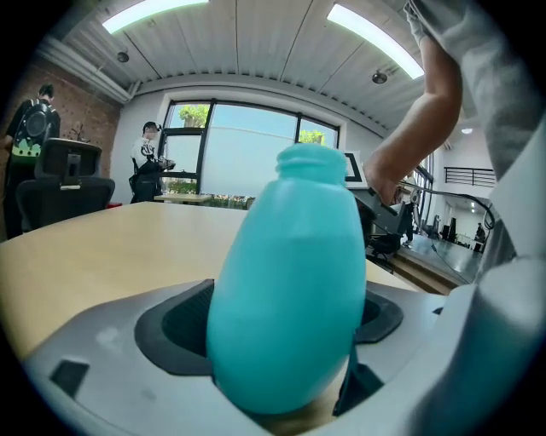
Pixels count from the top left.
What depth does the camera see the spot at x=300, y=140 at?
229.5 cm
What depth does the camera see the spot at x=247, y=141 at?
213.2 cm
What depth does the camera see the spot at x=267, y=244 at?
9.9 cm
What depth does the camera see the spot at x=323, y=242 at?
9.7 cm
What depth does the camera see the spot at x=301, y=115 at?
213.5 cm
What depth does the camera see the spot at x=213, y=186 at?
219.0 cm
